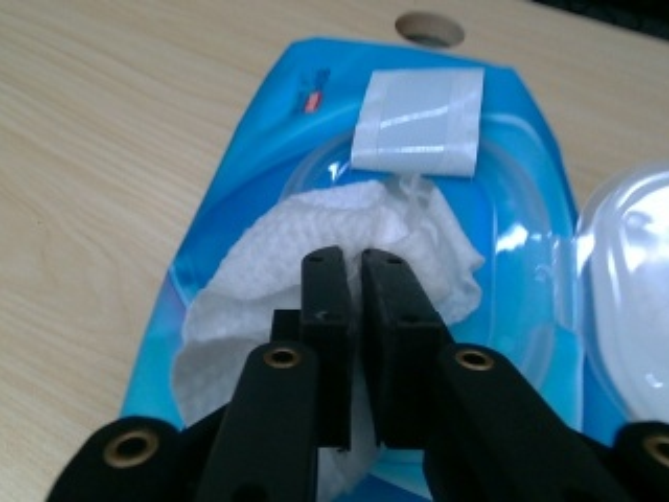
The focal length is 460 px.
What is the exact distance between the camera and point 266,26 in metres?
0.30

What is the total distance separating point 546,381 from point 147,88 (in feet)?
0.82

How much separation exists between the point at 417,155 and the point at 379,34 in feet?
0.67

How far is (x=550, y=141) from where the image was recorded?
152 millimetres

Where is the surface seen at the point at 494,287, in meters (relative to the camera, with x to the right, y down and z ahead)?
(0.040, 0.009, 0.118)

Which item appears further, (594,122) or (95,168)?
(594,122)

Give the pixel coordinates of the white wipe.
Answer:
(318, 241)

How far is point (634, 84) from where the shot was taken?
308mm

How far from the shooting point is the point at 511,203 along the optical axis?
14.1 cm

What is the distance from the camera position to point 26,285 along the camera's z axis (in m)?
0.18

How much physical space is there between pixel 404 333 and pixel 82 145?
0.22 meters

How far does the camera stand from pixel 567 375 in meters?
0.12

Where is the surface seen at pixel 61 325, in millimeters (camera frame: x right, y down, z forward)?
(-107, 29, 171)

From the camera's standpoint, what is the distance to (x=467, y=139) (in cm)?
14.3

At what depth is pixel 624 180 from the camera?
0.25m

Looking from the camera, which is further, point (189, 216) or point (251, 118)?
point (189, 216)

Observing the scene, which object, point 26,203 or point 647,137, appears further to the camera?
point 647,137

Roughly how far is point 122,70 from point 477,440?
0.940 ft
